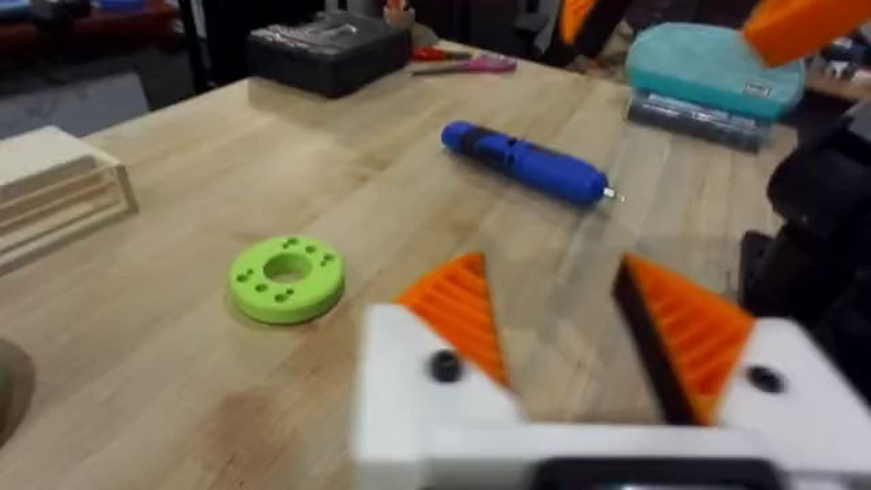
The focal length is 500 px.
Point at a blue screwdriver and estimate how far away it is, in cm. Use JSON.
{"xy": [524, 161], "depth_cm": 55.1}
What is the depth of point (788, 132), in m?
0.783
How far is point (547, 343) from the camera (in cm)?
38.7
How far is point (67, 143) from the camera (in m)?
0.455
